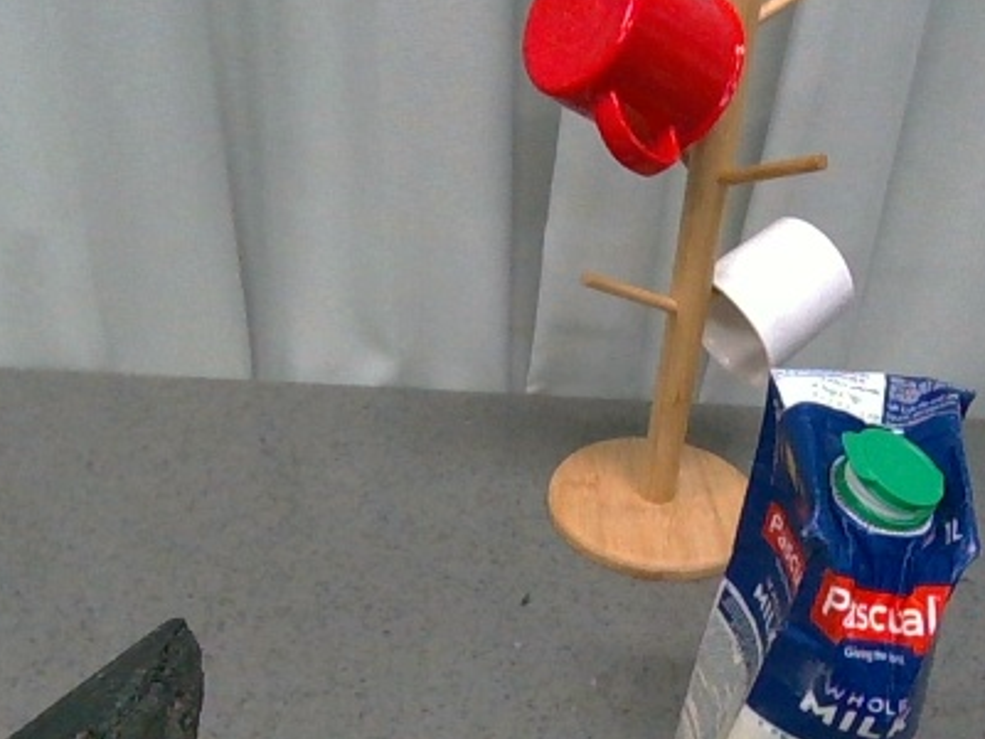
- the milk carton at pixel [853, 550] left-right relation to gripper: Right.
- end effector advance needed to reach the milk carton at pixel [853, 550]: 15.9 cm.
- sideways and up-down gripper shift to the red mug at pixel [636, 48]: Right: 4.0 cm, up: 2.1 cm.
- the red mug at pixel [636, 48] depth (from camera): 38.6 cm.
- lateral move to align with the cup at pixel [784, 282]: Right: 13.3 cm.
